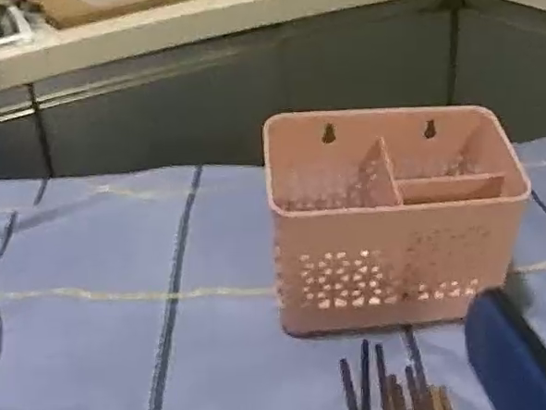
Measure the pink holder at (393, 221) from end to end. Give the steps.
Actual span ≈ 14.9 cm
Edge pixels: (391, 108), (410, 325)
Apparent span = √((410 − 391)² + (325 − 108)²) = 218 px
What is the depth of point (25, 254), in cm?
45.6
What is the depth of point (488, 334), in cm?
9.7
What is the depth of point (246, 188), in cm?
53.9
